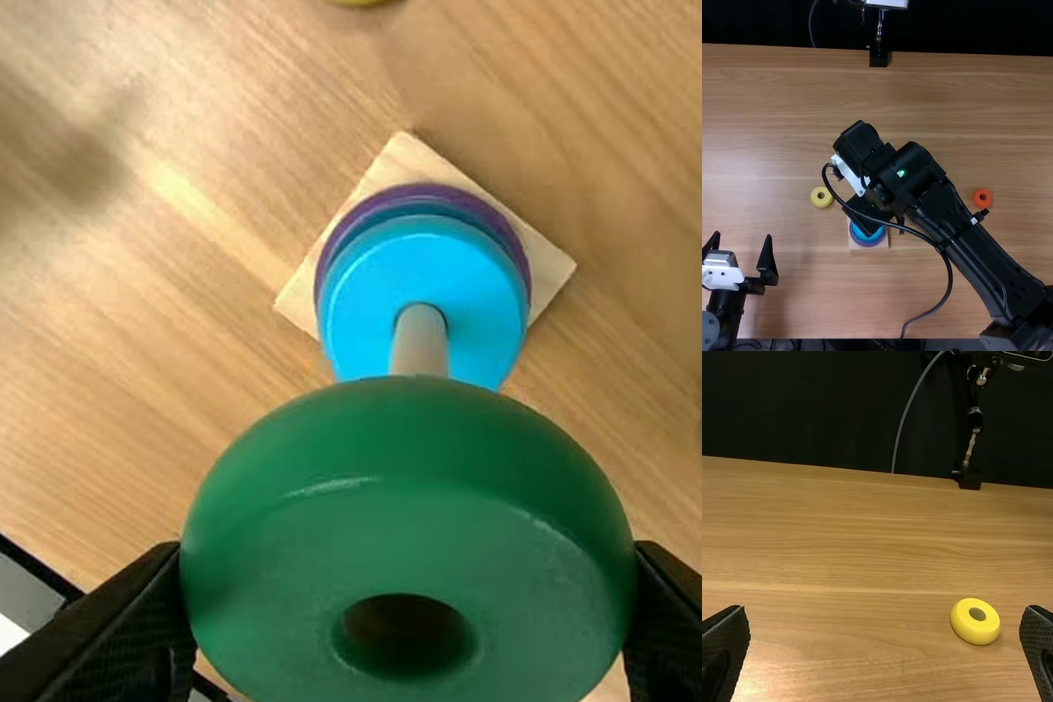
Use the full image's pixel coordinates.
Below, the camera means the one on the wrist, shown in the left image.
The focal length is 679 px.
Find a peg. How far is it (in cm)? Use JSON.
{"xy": [419, 339], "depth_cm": 17.8}
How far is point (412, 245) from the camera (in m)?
0.19
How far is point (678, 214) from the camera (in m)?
0.27
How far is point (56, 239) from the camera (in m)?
0.27
